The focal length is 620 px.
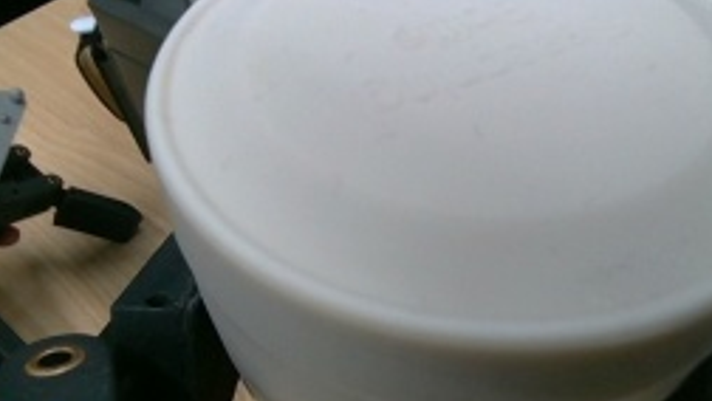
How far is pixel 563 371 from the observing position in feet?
0.15

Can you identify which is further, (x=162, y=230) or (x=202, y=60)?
(x=162, y=230)

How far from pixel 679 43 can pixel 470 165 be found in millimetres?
28

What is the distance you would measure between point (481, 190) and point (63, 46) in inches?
18.68

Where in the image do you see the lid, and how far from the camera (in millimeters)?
(478,145), 54 millimeters

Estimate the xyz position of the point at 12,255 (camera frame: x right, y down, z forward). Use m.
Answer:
(-0.167, 0.027, 0.302)

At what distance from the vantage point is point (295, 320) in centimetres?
4.9

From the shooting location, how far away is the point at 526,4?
67 millimetres

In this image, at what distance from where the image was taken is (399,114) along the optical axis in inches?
2.22

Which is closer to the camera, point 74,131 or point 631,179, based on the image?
point 631,179

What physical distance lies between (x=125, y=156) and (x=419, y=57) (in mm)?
321

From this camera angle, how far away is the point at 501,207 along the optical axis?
0.05 metres

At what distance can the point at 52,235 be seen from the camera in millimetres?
309

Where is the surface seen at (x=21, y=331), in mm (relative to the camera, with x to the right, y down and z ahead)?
(-146, 57, 270)

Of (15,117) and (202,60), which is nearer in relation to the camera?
(202,60)

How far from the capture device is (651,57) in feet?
0.20

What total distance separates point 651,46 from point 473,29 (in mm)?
18

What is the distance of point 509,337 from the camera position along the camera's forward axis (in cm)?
4.4
